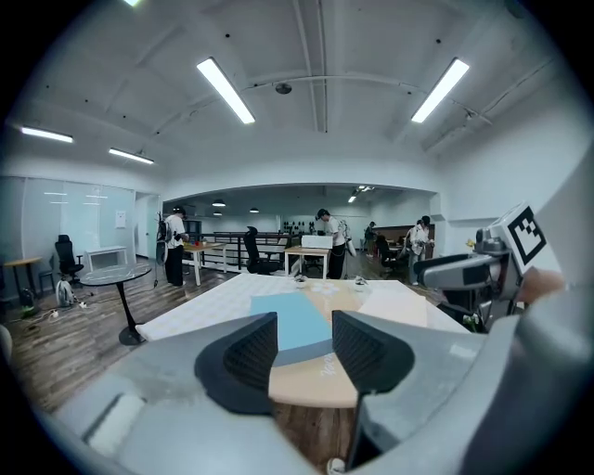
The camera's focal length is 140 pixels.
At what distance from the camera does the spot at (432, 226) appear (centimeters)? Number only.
270.8
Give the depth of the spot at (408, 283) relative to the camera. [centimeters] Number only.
258.0
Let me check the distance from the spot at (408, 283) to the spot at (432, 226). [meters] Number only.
1.567
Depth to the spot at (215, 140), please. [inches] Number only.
116.2
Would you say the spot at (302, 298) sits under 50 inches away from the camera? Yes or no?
yes
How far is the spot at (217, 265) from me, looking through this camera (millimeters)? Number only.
3546
